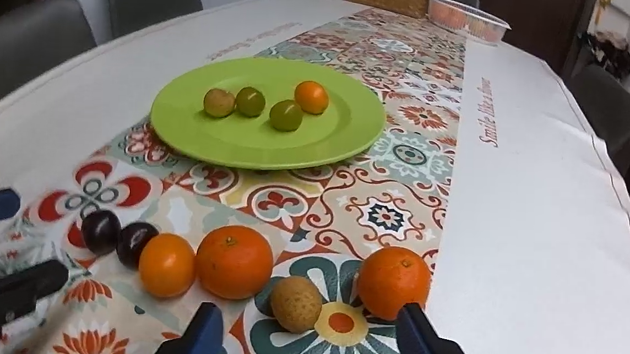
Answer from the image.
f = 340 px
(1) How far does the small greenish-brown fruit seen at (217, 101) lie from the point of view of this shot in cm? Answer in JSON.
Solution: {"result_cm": 28.2}
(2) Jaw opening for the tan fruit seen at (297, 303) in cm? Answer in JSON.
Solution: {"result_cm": 2.5}
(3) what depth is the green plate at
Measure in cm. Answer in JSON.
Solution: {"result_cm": 29.6}
